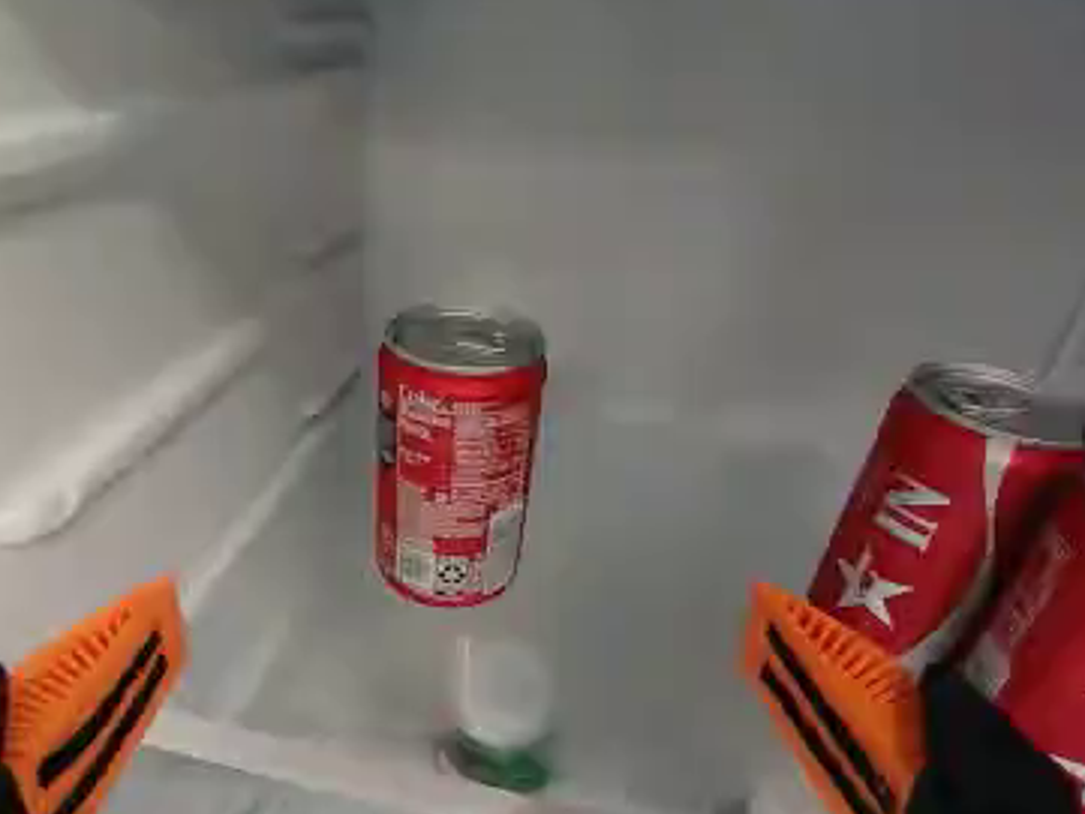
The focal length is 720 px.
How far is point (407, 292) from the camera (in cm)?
42.1
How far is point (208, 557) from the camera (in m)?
0.289
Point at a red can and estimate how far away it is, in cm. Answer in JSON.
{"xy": [461, 461], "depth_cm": 23.8}
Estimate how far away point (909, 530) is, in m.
0.234
